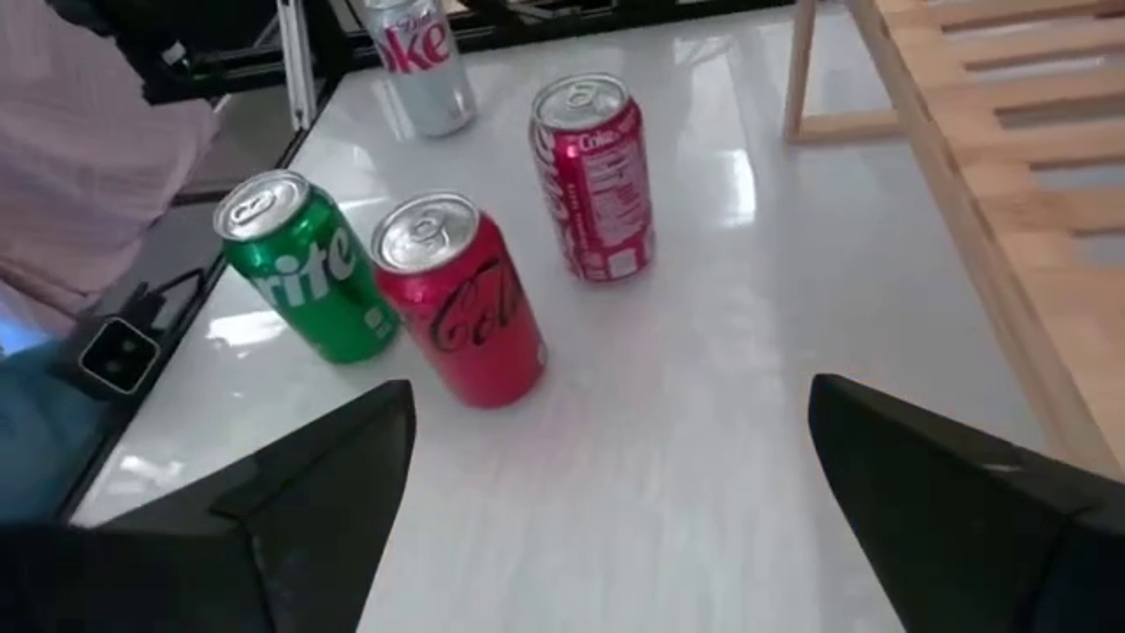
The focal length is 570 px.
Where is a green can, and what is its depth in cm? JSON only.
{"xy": [294, 252], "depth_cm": 30.6}
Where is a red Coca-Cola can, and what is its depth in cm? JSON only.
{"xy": [447, 280], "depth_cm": 25.8}
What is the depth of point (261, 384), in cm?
40.0
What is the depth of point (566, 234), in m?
0.360
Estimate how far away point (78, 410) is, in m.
0.406
